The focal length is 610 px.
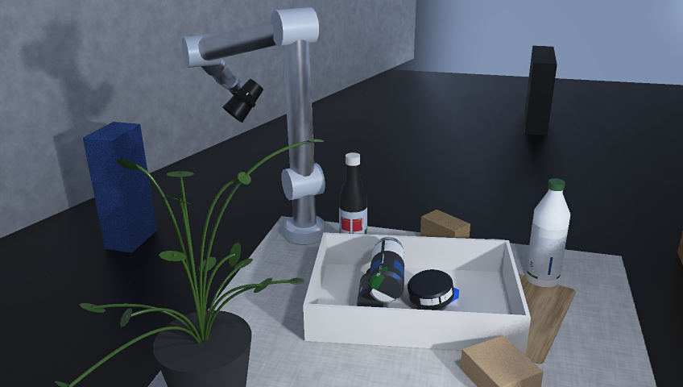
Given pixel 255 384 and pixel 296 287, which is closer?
pixel 255 384

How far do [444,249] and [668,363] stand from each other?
4.042ft

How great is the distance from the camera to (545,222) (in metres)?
1.165

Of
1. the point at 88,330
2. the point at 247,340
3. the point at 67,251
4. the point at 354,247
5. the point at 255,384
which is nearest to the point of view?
the point at 247,340

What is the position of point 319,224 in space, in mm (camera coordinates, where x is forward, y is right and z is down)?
(1399, -51, 71)

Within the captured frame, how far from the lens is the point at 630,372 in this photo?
3.267ft

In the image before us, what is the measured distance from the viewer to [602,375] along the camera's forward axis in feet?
3.253

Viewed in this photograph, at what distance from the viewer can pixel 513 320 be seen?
1013mm

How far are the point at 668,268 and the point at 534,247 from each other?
65.48 inches

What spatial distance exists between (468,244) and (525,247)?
0.624 feet

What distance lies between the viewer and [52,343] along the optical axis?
214.7 centimetres

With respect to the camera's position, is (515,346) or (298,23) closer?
(515,346)

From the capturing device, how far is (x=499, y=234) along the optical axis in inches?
110.95

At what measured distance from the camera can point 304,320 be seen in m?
1.059

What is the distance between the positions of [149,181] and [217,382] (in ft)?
6.815

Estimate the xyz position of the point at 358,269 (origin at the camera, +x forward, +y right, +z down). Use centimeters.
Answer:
(128.1, 3.6, 16.0)

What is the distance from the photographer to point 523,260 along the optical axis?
1.313 m

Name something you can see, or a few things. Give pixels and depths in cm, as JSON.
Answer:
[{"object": "can", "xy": [431, 289], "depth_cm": 112.6}, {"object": "bottle", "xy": [548, 237], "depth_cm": 117.3}, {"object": "cup", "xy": [241, 102], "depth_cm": 164.0}]
